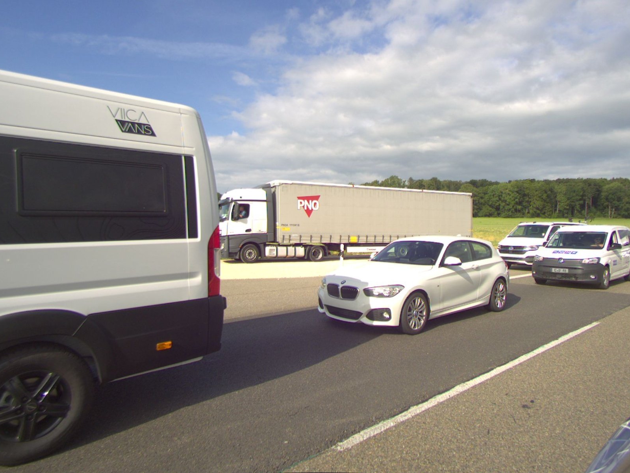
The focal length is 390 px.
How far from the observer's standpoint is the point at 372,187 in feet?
73.2

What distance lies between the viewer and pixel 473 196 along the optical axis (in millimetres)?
25573

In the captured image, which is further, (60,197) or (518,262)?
(518,262)

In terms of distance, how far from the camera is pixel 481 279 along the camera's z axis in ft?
22.8

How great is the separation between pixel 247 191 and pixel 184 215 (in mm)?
16521

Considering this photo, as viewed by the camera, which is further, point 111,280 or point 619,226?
point 619,226

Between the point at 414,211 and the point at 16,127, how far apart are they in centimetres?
2256

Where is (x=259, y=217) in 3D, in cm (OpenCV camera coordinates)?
(-276, -90, 1959)

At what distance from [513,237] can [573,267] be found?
6.17 meters

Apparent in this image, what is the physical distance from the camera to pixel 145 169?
304 centimetres

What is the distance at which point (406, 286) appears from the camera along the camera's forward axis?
5.60m

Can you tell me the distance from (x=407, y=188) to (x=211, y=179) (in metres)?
21.1

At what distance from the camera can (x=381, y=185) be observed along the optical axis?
2259 centimetres

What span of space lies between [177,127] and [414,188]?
21.7m

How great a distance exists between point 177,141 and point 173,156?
14 centimetres

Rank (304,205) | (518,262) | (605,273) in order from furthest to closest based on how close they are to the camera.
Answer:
(304,205), (518,262), (605,273)

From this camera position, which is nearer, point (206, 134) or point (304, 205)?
point (206, 134)

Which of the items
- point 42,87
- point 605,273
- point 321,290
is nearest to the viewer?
point 42,87

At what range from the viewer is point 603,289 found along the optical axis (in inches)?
398

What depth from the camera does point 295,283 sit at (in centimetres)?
1135

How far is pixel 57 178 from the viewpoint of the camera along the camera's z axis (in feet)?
13.8

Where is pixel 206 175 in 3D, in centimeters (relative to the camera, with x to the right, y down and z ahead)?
(-92, -50, 335)

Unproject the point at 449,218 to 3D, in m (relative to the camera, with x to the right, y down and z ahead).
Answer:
(8.57, -1.08, 24.78)
